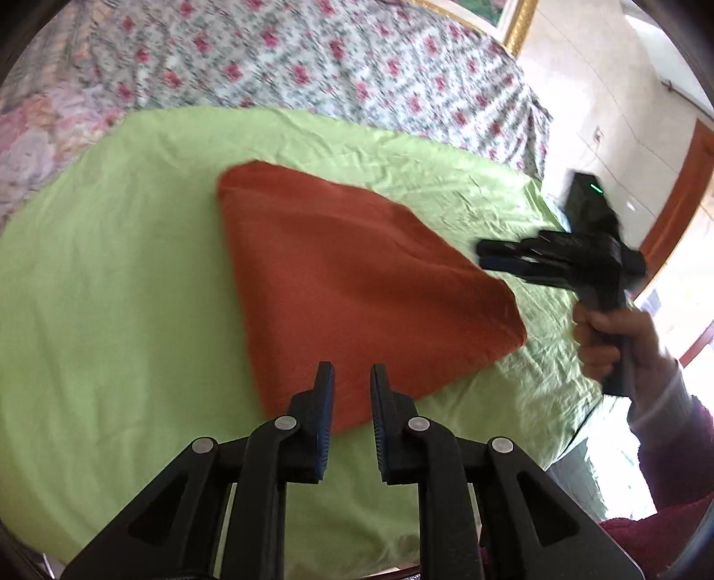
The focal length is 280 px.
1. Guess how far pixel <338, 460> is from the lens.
around 16.9 centimetres
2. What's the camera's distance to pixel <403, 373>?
around 20.7 centimetres
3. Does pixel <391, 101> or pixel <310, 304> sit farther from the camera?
pixel <391, 101>
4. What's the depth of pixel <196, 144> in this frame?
around 38.8 centimetres
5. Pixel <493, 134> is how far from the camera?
around 68.8 centimetres
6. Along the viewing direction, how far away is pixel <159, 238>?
around 25.1 centimetres
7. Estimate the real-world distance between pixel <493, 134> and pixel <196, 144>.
around 83.6 centimetres
